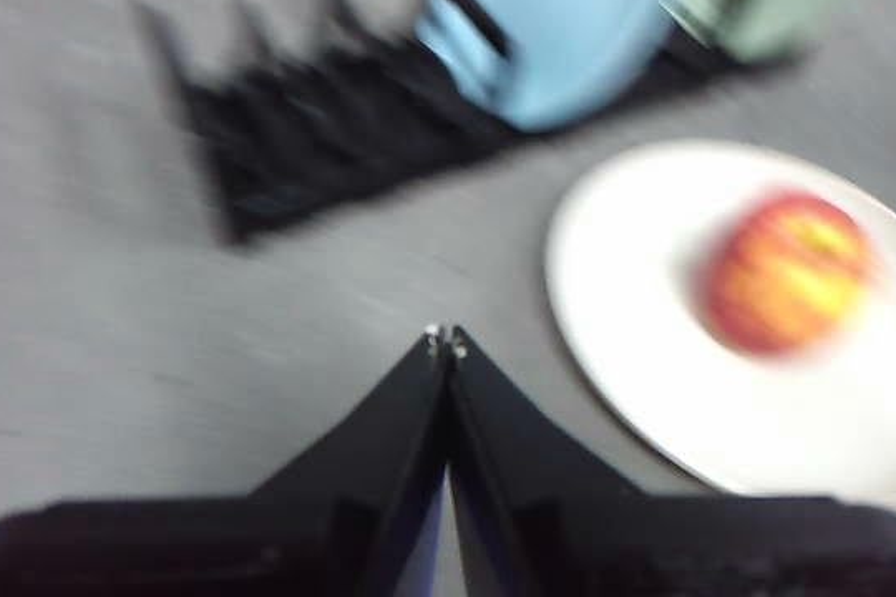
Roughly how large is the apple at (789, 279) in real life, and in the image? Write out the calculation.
Actual size: about 7.7 cm
Edges: (735, 345), (844, 214)
Size in the image = sqrt((844 - 735)^2 + (345 - 214)^2) = 170 px
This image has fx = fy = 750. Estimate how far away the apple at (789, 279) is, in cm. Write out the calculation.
Distance = focal length * actual size / size in the image = 750 * 7.7 / 170 = 34.0 cm
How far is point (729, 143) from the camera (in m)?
0.47
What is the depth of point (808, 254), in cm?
32.8
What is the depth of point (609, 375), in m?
0.35
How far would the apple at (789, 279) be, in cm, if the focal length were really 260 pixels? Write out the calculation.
Distance = focal length * actual size / size in the image = 260 * 7.7 / 170 = 11.8 cm
